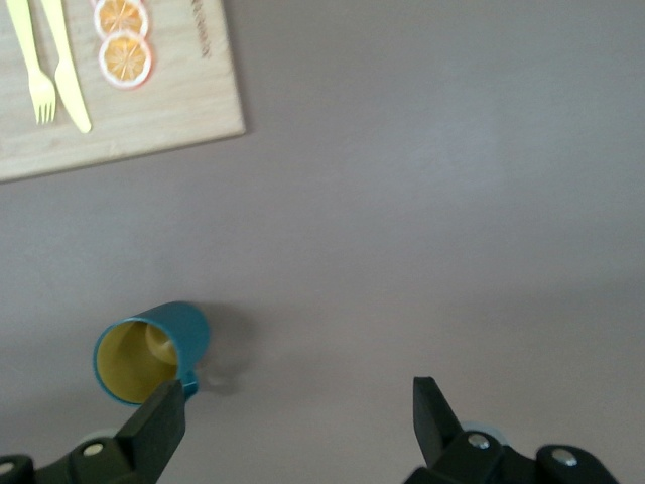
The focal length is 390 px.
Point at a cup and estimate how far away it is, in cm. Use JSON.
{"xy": [153, 347], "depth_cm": 44.0}
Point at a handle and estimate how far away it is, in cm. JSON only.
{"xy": [21, 24], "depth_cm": 40.6}
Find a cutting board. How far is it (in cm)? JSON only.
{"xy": [186, 105], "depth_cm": 41.6}
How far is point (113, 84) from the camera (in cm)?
41.5
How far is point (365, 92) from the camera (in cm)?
43.1
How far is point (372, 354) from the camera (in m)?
0.440
